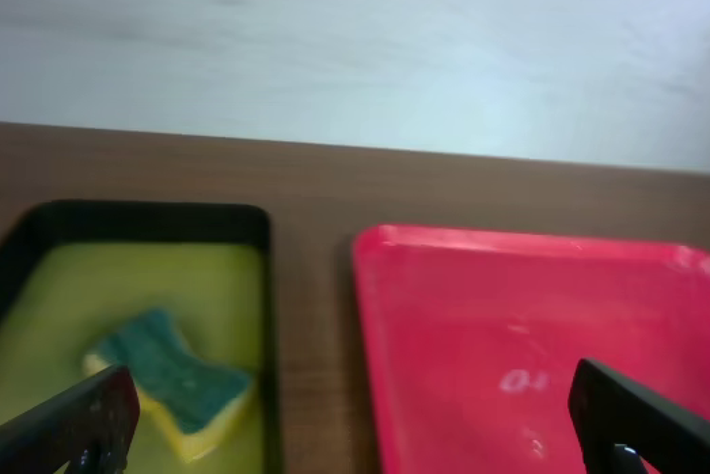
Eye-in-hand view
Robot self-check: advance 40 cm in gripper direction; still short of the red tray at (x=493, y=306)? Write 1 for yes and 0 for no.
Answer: 0
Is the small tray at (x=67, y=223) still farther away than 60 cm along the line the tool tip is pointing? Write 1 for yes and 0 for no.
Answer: 0
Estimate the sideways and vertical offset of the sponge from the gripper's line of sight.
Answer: Left by 8.8 cm and down by 11.7 cm.
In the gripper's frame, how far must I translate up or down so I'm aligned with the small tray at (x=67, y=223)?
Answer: Down by 8.0 cm.
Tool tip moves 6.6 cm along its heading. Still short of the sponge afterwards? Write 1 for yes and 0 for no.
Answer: 1
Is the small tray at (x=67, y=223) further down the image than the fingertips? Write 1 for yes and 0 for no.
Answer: 0.
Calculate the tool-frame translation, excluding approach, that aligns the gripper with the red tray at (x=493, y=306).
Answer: Right by 11.7 cm and down by 15.3 cm.
